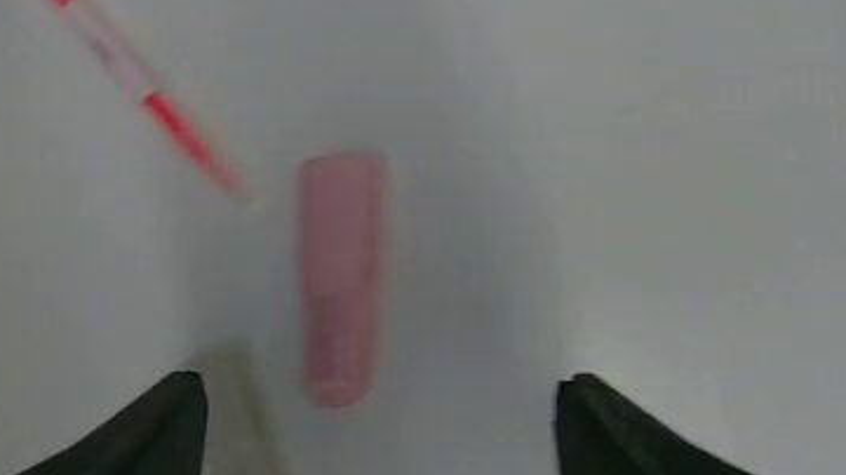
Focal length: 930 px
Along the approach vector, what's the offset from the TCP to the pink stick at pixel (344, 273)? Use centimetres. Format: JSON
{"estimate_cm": 12}
